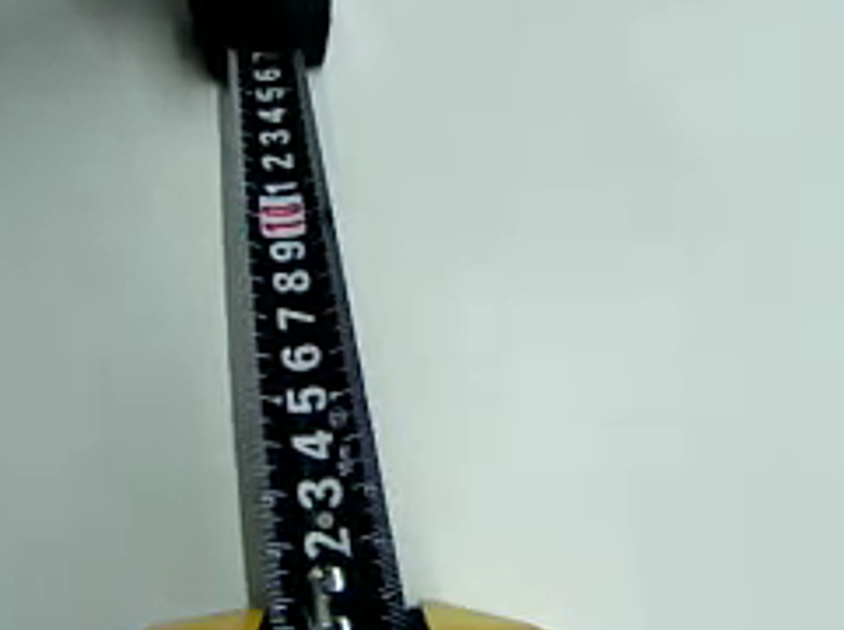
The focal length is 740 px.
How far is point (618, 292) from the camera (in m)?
0.17
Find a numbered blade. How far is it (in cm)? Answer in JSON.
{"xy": [330, 579], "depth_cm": 11.5}
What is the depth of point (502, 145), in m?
0.21
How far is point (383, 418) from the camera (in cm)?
15.5
